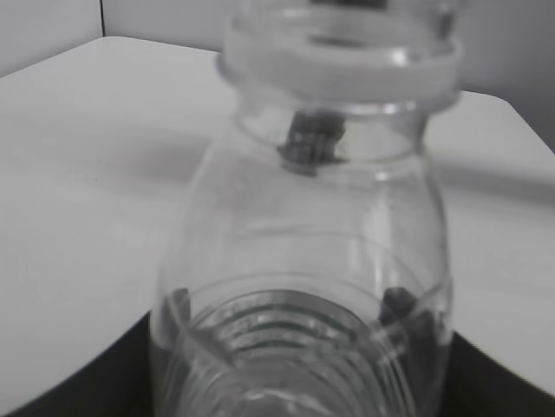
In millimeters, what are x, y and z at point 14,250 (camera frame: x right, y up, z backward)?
(-146, -31, -240)

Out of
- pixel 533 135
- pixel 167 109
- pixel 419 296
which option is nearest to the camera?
pixel 419 296

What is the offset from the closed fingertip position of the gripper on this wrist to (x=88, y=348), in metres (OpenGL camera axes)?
(-0.087, -0.034, -0.074)

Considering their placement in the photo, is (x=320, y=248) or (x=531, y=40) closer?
(x=320, y=248)

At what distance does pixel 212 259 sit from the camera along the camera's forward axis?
0.820ft

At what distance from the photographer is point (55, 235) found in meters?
0.25

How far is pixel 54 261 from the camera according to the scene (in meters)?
0.24

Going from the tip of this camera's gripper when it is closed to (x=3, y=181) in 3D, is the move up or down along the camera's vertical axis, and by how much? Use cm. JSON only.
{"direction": "up", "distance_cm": 4.4}

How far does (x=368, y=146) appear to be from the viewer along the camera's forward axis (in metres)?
0.41

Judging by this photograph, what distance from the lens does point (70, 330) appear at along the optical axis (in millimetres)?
200

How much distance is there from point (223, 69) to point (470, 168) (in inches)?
13.11

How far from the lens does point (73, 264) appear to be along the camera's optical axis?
23.6cm

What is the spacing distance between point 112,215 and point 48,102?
0.663 ft

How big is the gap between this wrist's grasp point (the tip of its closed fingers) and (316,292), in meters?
0.12

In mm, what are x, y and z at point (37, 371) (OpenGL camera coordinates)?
(-101, -75, -181)

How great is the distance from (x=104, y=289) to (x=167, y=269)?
0.112 feet

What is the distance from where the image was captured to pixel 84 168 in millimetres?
321

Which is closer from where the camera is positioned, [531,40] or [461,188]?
[461,188]

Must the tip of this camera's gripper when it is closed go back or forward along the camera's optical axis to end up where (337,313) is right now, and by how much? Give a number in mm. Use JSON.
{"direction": "forward", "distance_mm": 104}

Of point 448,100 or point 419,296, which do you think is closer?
point 419,296

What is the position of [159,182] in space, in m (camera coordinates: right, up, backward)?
(-0.088, 0.009, -0.317)

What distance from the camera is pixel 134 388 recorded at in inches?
2.97

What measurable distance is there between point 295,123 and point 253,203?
0.16 meters

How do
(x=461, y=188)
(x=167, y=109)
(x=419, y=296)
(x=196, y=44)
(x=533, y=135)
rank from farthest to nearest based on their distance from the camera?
(x=196, y=44) → (x=533, y=135) → (x=167, y=109) → (x=461, y=188) → (x=419, y=296)

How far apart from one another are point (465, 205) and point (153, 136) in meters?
0.27

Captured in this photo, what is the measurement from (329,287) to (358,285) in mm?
19

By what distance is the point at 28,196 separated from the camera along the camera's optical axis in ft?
0.93
